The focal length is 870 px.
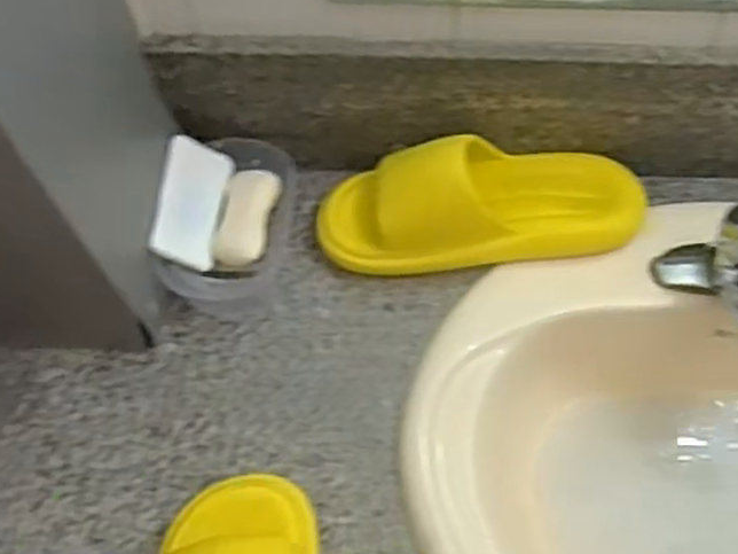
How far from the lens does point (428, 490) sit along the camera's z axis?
63.5 centimetres

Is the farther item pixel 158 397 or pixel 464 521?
pixel 158 397

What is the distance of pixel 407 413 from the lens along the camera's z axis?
67.1 centimetres

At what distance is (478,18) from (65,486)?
0.471m

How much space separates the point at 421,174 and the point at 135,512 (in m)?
0.336

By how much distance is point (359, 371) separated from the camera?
0.708m

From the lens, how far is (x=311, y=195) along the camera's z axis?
0.808 m

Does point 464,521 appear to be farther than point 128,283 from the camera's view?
No

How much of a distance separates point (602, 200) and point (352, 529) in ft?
1.105

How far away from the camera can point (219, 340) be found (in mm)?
731

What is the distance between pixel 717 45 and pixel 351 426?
40.9 centimetres

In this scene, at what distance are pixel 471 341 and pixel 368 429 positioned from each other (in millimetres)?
107

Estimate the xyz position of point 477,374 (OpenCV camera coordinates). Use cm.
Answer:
(8.7, 7.8, 67.8)

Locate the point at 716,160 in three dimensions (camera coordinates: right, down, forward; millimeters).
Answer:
(317, -106, 762)

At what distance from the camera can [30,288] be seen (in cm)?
69.4

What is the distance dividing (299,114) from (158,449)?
0.971ft

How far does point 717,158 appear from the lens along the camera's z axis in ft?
2.485

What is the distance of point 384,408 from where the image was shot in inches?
27.15

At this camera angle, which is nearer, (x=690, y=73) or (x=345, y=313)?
(x=690, y=73)

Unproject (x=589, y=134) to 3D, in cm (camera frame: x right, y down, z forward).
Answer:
(19.1, -12.2, 73.5)

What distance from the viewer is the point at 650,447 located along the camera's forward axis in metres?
0.770
